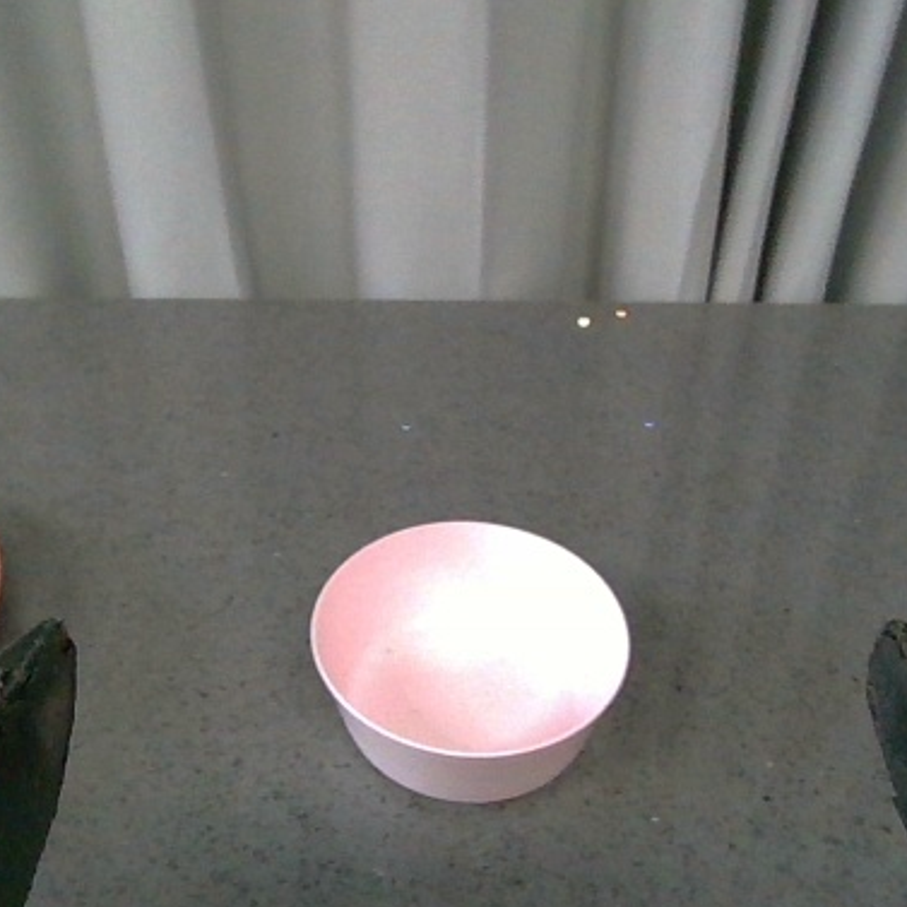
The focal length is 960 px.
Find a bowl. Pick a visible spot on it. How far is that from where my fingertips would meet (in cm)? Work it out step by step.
Where the fingertips would meet: at (468, 648), depth ≈ 10.0 cm
Bowl: at (470, 643), depth ≈ 43.4 cm
Forward = object depth - fingertip depth = 43.4 - 10.0 = 33.4 cm
Right of the fingertips ≈ 2.7 cm
Down from the fingertips ≈ 7.3 cm
Distance = sqrt(forward^2 + right^2 + down^2) = sqrt(33.4^2 + 2.7^2 + 7.3^2) = 34.3 cm
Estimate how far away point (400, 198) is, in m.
0.69
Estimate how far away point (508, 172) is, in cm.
66.9
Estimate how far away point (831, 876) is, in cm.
33.6
